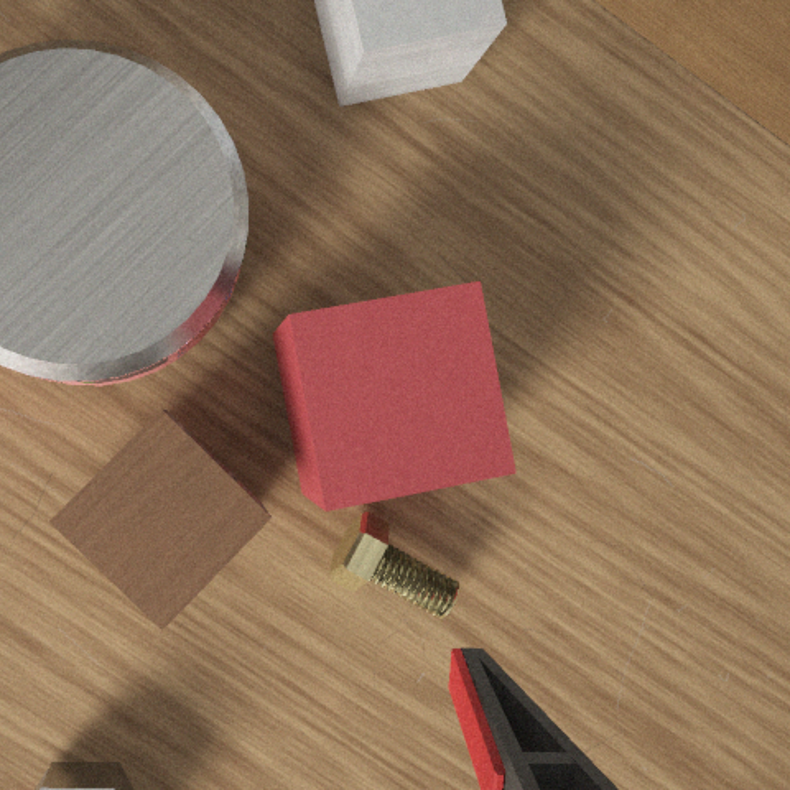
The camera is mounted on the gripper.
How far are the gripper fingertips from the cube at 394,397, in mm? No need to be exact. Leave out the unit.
95
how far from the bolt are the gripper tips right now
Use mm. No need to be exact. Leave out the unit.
118
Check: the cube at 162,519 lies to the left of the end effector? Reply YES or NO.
YES
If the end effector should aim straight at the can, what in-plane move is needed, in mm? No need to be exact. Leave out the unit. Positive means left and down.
37, -57
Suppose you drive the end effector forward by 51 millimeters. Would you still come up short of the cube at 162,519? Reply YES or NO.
YES
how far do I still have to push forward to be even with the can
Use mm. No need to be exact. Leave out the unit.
103
